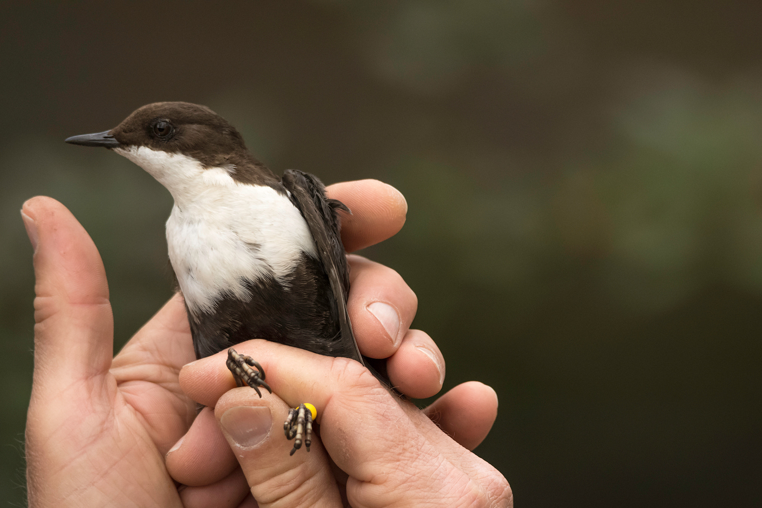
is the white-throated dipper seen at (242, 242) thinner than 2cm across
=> No.
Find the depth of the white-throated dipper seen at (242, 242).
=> Estimated at 8.4in.
